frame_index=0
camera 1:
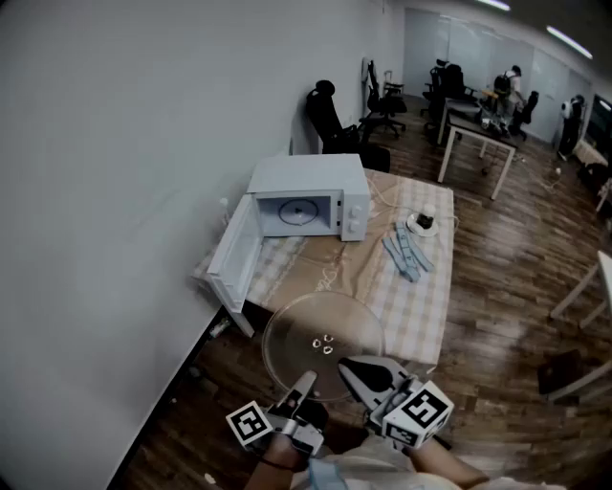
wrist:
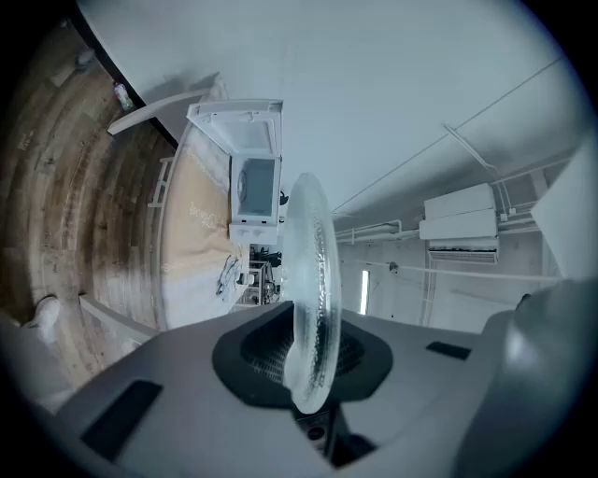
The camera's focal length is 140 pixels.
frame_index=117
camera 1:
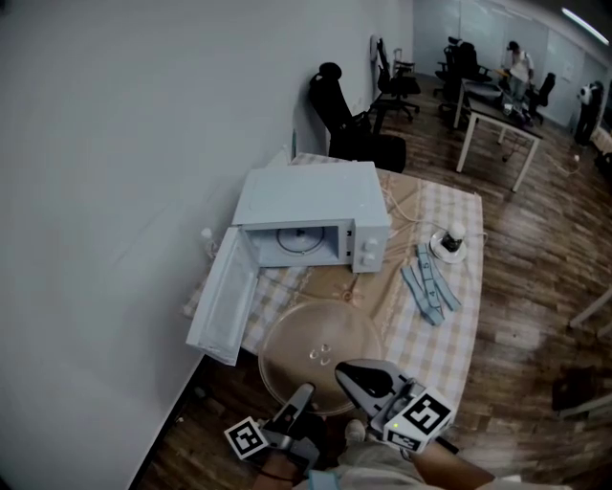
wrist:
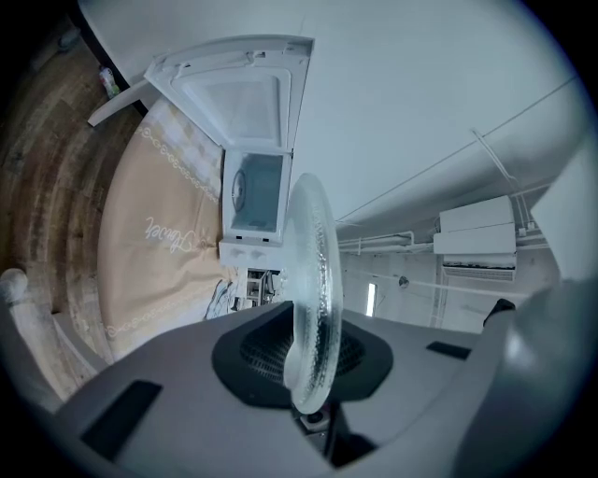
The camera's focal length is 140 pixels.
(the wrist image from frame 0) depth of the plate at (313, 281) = 0.3 ft.
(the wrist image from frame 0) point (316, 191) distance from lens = 0.3 ft.
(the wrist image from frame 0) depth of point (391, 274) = 9.5 ft.
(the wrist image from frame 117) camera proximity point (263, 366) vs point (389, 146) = Point (263, 366).
